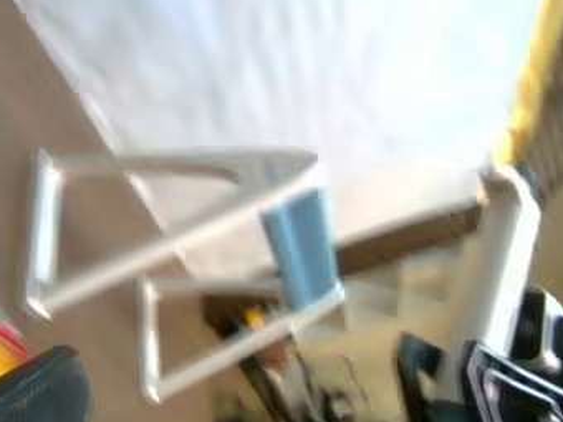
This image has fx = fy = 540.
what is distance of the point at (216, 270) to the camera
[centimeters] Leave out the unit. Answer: 119.2
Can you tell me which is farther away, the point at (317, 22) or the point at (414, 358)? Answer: point at (317, 22)
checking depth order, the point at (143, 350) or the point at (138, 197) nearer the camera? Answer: point at (143, 350)
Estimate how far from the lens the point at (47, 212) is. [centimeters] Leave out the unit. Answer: 52.0
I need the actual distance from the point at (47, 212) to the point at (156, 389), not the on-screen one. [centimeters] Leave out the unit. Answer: 30.7
